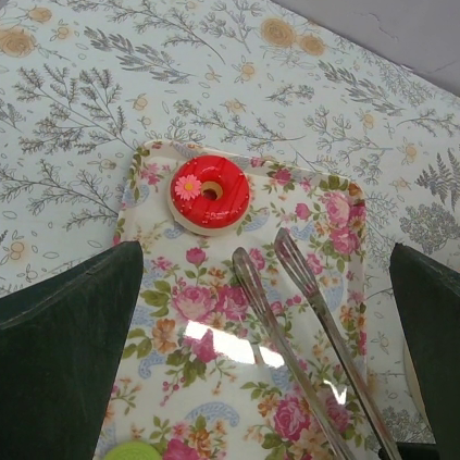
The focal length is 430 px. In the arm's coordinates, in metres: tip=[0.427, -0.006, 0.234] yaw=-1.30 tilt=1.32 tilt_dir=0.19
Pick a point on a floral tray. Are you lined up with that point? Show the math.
Floral tray: pixel (203, 389)
Spot straight below the gripper: (186, 331)
Gap right in the picture ≈ 0.017 m
Gap up in the picture ≈ -0.042 m
Picture right, in the arm's axes = (cos(yaw), sin(yaw)) = (cos(-1.30), sin(-1.30)) = (0.267, -0.964)
Picture up, in the arm's axes = (-sin(yaw), cos(yaw)) = (0.964, 0.267)
Move = gap right × picture right + gap up × picture up = 0.017 × (0.267, -0.964) + (-0.042) × (0.964, 0.267) = (-0.036, -0.028) m
New position = tip + move = (0.427, -0.006) + (-0.036, -0.028) = (0.391, -0.034) m
Distance to move = √((-0.036)² + (-0.028)²) = 0.046 m
Lined up (within 0.02 m)? 0.046 ≥ 0.02, so no
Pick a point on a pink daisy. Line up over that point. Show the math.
Pink daisy: pixel (188, 187)
Spot straight below the gripper: (186, 331)
Gap right in the picture ≈ -0.012 m
Gap up in the picture ≈ 0.105 m
Picture right, in the arm's axes = (cos(yaw), sin(yaw)) = (cos(-1.30), sin(-1.30)) = (0.267, -0.964)
Picture up, in the arm's axes = (-sin(yaw), cos(yaw)) = (0.964, 0.267)
Move = gap right × picture right + gap up × picture up = -0.012 × (0.267, -0.964) + 0.105 × (0.964, 0.267) = (0.098, 0.040) m
New position = tip + move = (0.427, -0.006) + (0.098, 0.040) = (0.525, 0.034) m
Distance to move = √(0.098² + 0.040²) = 0.106 m
Lined up before moving (within 0.02 m)? 0.106 ≥ 0.02, so no
